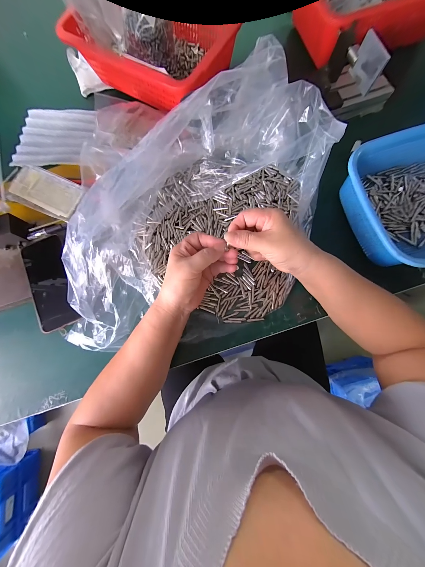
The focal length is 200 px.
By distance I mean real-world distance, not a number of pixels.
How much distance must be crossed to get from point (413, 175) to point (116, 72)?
603 mm

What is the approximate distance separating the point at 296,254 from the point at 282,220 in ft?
0.15

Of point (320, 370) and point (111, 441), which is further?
point (320, 370)

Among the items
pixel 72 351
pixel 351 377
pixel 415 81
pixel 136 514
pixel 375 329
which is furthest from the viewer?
pixel 351 377

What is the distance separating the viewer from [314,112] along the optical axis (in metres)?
0.28

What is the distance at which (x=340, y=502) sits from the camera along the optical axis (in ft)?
0.48

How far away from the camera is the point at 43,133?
428 mm

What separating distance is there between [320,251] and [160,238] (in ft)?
0.84

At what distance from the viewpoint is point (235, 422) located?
0.22 metres

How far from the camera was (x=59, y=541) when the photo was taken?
15.4 centimetres

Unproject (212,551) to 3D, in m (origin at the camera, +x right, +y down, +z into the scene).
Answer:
(0.000, 0.177, 0.130)

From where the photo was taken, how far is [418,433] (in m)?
0.19

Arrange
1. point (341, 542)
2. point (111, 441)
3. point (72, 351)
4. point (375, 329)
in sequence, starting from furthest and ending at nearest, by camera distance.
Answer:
point (72, 351) → point (375, 329) → point (111, 441) → point (341, 542)

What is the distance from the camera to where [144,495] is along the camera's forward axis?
18.2 cm

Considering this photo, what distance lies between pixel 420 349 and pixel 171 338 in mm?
325

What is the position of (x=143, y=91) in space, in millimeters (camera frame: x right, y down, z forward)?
(-142, -396, 405)

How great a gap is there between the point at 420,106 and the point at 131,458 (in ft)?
3.00

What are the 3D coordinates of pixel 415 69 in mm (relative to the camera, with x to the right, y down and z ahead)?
(481, -508, 468)

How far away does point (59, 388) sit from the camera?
334mm

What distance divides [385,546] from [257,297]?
0.25 meters

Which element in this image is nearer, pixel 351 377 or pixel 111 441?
pixel 111 441

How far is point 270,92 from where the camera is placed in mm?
284

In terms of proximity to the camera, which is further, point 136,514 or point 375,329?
point 375,329
